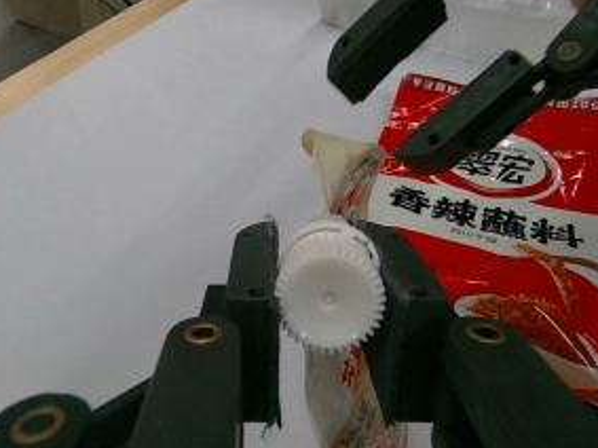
How much larger is the depth of the point at (292, 206) than that of the point at (552, 339)? Answer: 86 mm.
What's nearer the camera in this picture, the point at (457, 381) or the point at (214, 11)? Answer: The point at (457, 381).
what depth is the white screw cap near (328, 296) at Answer: 85 mm.
Of the two, the point at (252, 288) and the point at (286, 15), which is closest to the camera? Answer: The point at (252, 288).
What's the depth to the point at (60, 146)? Answer: 352 mm.
How far off is the white screw cap near (328, 296) from the point at (286, 15)? Answer: 461 mm.
